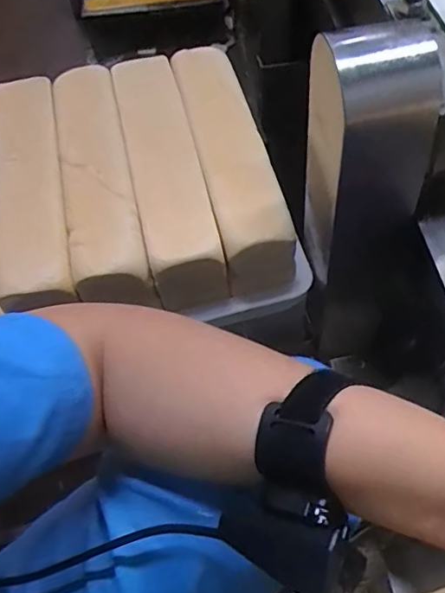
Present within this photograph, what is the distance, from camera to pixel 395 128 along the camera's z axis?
0.41 m

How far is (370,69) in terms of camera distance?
15.36 inches

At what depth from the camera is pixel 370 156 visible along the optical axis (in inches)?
16.81

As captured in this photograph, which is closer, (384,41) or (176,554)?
(176,554)

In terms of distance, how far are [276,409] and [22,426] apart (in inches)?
4.84

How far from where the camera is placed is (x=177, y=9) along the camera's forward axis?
2.26 metres

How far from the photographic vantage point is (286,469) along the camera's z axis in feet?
0.84

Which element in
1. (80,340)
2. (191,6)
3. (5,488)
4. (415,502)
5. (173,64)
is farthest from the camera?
(191,6)

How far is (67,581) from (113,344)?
166mm

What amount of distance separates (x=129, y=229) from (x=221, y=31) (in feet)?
7.12

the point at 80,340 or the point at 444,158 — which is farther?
the point at 444,158

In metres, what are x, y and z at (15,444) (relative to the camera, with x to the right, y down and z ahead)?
(-0.099, 0.071, 0.265)

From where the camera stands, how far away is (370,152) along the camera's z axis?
0.42m

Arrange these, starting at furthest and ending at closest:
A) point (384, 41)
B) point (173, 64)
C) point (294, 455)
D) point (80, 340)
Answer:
1. point (173, 64)
2. point (384, 41)
3. point (80, 340)
4. point (294, 455)

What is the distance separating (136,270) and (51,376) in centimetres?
26.7

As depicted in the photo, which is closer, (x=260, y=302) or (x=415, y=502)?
(x=415, y=502)

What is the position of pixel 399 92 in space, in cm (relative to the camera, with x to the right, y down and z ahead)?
(13.3, -15.3, 39.2)

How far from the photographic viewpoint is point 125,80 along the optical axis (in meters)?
0.71

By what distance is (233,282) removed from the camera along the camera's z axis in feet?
1.90

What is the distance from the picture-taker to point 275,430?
0.25 m

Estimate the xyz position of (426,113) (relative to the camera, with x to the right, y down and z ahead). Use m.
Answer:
(0.159, -0.142, 0.405)

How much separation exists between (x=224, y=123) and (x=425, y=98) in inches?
13.65

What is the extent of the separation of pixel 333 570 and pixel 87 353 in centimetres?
17.9
